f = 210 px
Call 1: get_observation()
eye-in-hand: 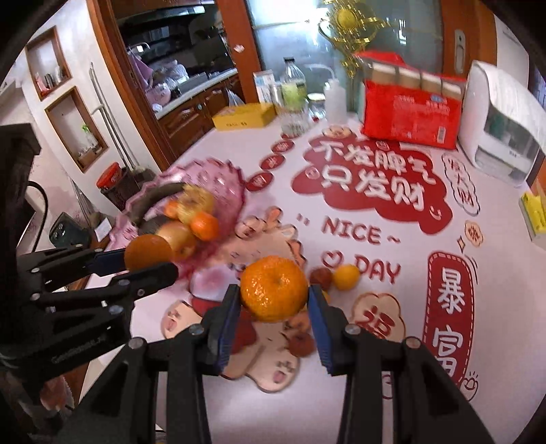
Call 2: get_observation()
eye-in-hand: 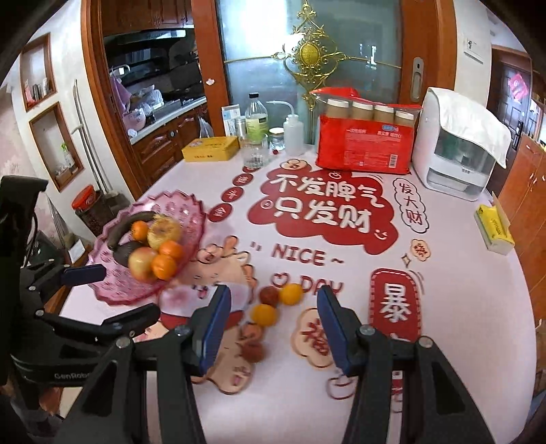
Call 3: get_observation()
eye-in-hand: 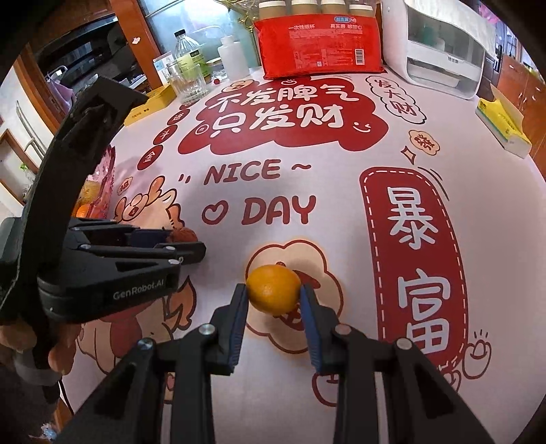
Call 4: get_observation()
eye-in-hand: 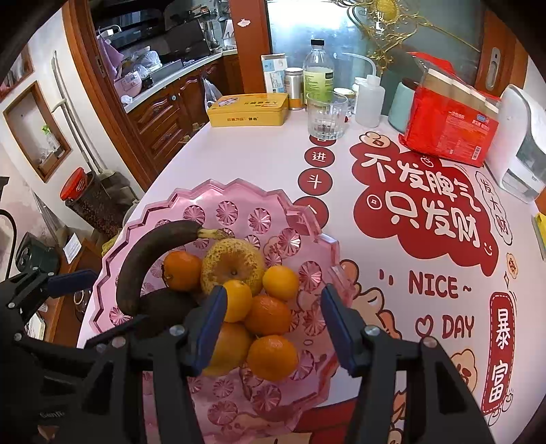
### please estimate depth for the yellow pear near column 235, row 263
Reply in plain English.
That's 18.9 centimeters.

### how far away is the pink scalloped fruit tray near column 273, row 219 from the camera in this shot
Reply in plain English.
About 22.7 centimeters.

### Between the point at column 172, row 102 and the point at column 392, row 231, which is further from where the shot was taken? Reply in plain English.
The point at column 172, row 102 is further away.

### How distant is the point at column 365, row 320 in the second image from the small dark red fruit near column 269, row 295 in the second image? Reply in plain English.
My estimate is 15.1 centimeters.

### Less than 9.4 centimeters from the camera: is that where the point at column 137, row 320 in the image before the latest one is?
No

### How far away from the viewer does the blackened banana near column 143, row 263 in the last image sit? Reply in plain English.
The camera is 19.5 centimeters from the blackened banana near column 143, row 263 in the last image.

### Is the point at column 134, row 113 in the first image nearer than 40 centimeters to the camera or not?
No

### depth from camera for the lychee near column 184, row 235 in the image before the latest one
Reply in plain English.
Maybe 17.5 centimeters.

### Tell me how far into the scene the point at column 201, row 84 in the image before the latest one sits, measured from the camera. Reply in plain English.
I'd estimate 37.6 centimeters.

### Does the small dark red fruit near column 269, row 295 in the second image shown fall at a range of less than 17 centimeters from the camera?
No

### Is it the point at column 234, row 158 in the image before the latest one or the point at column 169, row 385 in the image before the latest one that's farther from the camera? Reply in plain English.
My answer is the point at column 234, row 158 in the image before the latest one.

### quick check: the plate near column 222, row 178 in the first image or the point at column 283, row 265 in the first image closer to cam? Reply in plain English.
Should be the point at column 283, row 265 in the first image.

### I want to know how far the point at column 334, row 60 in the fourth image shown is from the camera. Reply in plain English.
39.4 centimeters, roughly.

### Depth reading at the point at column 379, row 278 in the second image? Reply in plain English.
The depth is 31.9 centimeters.

